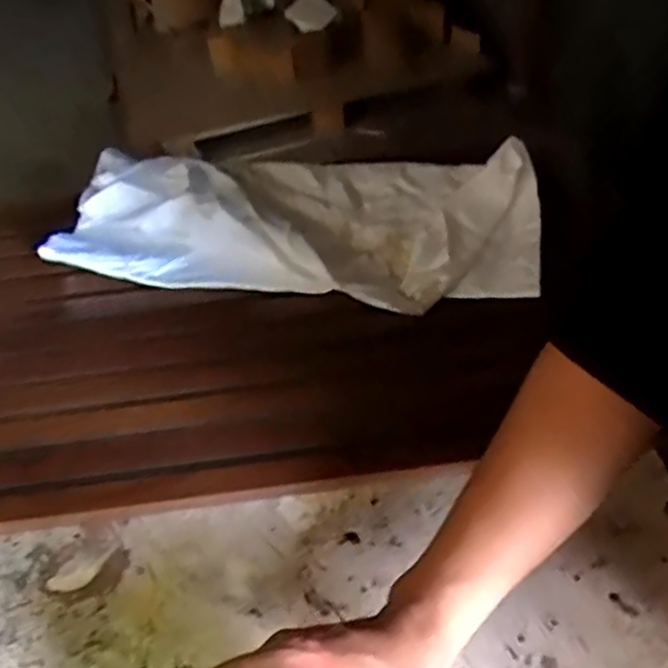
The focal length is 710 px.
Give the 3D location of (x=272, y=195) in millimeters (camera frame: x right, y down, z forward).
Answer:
(-59, -133, 684)

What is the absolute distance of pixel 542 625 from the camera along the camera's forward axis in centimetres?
43.0

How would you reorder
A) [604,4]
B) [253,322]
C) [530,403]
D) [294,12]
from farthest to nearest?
[294,12] > [604,4] > [253,322] > [530,403]

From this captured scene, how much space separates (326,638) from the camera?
0.34 m

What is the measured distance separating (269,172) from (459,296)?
24.7 cm

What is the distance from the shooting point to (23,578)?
47.0cm

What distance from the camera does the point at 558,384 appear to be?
0.38m

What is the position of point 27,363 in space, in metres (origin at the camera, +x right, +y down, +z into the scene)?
(-0.249, 0.024, 0.579)

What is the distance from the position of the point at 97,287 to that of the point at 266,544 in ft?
0.94

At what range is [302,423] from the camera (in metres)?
0.52

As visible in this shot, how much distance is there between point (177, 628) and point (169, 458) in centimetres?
11.6

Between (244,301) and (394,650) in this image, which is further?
(244,301)

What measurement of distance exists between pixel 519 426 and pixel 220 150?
6.692 feet

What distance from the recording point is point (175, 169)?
686 millimetres

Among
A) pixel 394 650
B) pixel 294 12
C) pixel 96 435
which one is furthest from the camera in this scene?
pixel 294 12

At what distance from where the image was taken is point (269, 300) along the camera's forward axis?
60.4cm

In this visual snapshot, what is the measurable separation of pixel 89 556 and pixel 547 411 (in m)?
0.31

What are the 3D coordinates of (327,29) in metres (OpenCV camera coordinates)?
(-0.026, -1.135, 2.660)

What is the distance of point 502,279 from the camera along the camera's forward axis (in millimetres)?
601

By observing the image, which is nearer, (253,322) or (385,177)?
(253,322)

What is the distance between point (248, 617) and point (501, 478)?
0.607ft

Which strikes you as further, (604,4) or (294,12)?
(294,12)

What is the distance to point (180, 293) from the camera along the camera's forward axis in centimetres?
61.7
